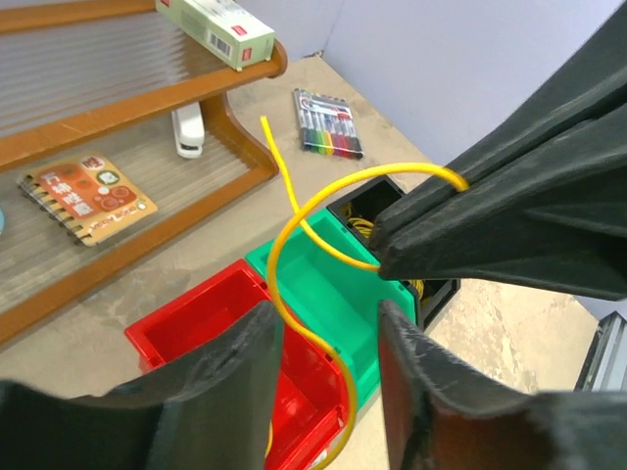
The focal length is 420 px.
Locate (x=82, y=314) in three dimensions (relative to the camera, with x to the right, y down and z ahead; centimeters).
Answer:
(-21.1, 7.3, 40.3)

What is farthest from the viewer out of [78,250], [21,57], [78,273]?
[78,250]

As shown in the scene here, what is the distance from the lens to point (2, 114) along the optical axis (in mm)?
319

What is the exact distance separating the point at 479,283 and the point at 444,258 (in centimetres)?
55.7

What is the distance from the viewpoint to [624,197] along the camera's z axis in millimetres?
103

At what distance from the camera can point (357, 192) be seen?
514 mm

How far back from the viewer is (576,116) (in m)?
0.09

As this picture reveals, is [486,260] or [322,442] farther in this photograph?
[322,442]

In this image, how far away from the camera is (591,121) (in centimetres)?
8.7

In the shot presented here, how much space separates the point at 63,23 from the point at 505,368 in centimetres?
61.5

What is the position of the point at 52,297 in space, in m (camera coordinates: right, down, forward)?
(-0.224, 0.054, 0.381)

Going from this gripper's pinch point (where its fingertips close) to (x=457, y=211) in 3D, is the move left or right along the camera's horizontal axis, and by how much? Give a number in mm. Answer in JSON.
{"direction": "right", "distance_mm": 28}

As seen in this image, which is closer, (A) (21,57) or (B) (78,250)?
(A) (21,57)

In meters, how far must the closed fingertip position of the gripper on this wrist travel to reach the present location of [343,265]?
0.34

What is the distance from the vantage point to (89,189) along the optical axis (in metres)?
0.45

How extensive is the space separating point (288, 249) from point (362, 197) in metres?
0.12

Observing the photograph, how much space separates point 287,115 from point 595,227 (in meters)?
0.62

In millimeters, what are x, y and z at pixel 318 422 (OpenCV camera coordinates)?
(5, 166, 371)

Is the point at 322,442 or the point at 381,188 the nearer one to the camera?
the point at 322,442

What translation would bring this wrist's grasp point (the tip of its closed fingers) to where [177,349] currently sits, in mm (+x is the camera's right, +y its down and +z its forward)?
(-133, 82, 261)

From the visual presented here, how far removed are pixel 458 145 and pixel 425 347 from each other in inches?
27.87

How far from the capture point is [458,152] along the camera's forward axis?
2.432 feet

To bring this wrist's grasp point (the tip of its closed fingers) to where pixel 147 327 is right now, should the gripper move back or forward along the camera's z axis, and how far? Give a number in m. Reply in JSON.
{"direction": "forward", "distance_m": 0.188}

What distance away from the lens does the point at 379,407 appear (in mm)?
447

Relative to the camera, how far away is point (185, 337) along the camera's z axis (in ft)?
1.37

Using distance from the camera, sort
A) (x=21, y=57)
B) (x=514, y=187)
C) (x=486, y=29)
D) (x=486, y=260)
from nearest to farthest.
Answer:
(x=514, y=187)
(x=486, y=260)
(x=21, y=57)
(x=486, y=29)

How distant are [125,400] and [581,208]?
4.19 inches
